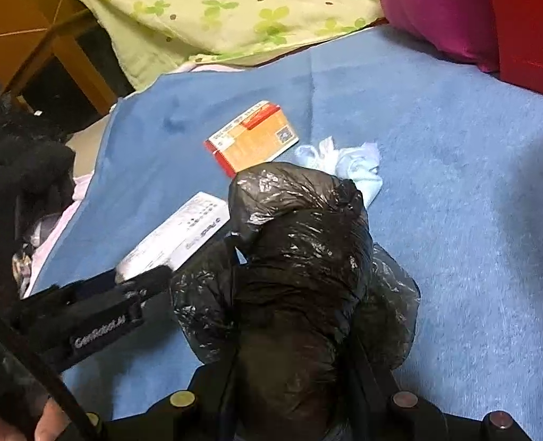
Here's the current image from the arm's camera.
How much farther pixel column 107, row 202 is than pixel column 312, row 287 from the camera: 43 cm.
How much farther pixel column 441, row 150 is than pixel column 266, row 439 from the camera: 16 cm.
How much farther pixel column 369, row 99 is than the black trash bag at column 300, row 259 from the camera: 23 cm.
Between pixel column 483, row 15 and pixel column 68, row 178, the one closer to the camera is pixel column 483, row 15.
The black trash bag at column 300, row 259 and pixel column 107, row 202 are 52 cm apart.
